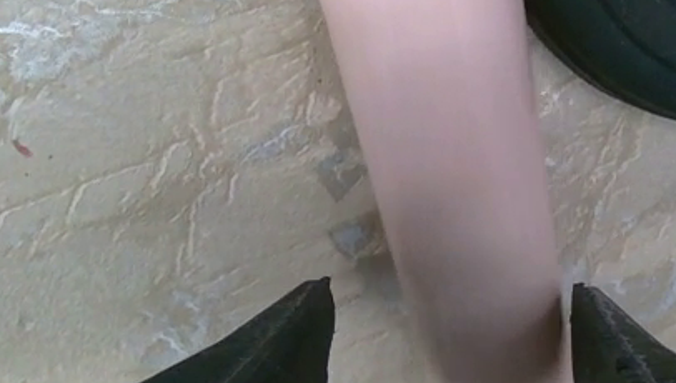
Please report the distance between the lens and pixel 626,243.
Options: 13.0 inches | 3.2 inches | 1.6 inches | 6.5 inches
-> 6.5 inches
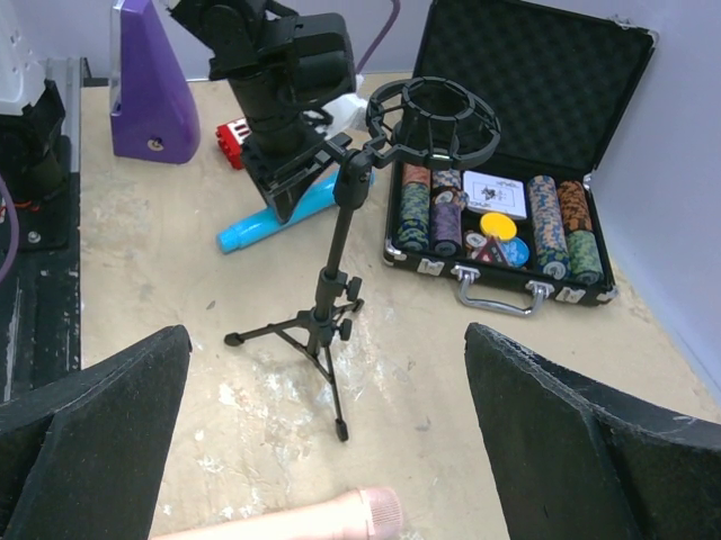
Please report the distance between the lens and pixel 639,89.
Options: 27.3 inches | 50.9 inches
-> 27.3 inches
